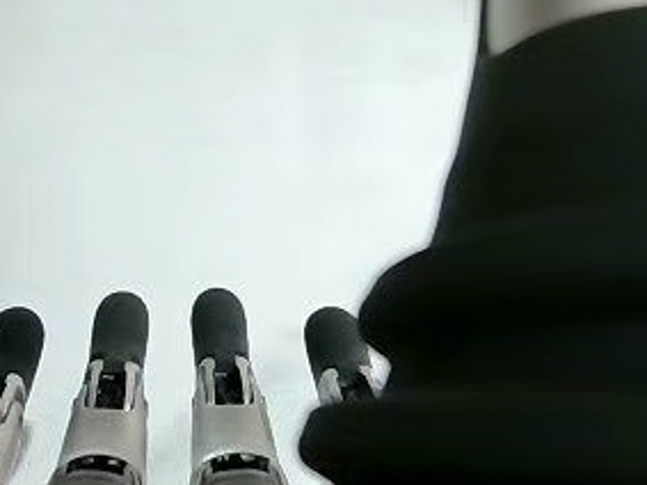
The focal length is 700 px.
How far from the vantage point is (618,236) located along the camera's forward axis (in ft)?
0.178

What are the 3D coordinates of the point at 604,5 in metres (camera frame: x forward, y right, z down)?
(0.062, 0.022, -0.020)

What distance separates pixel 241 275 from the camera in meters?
0.342

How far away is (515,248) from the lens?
2.24 inches

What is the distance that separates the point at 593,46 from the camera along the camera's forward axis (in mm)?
61

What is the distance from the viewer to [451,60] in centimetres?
54.4

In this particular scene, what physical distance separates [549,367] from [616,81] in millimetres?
22

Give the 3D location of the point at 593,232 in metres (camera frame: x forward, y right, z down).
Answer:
(0.055, 0.018, -0.001)

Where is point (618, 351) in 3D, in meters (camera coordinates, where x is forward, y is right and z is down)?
(0.055, 0.019, 0.007)

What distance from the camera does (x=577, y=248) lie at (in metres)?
0.055

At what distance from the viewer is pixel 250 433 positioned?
0.341 feet

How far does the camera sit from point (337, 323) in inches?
5.21

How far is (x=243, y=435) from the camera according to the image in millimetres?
104
